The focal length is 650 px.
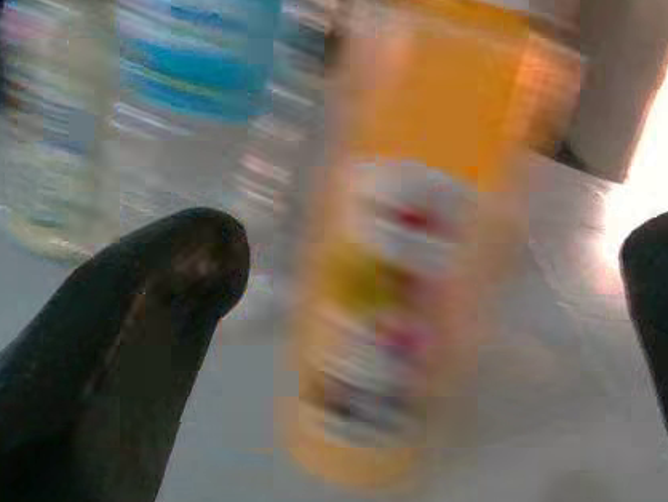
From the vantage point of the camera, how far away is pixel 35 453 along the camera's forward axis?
59 millimetres

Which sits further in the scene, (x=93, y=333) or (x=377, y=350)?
(x=377, y=350)

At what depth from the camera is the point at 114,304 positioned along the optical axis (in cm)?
7.0

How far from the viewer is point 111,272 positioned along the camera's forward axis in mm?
76

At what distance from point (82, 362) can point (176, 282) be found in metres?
0.020

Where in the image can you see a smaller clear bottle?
(53, 74)

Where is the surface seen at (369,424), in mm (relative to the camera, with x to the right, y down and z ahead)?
(11, 50, 191)

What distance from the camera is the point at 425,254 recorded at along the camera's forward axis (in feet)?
0.549

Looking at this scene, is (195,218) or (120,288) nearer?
(120,288)

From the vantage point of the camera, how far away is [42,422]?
6.0 centimetres

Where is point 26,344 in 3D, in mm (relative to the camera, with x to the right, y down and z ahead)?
(-31, 9, 68)

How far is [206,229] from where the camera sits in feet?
0.312

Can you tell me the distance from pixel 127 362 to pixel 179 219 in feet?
0.109

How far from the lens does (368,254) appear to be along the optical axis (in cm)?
17.2

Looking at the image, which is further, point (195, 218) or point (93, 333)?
point (195, 218)

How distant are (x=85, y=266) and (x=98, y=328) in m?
0.018

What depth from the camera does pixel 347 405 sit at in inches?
7.45
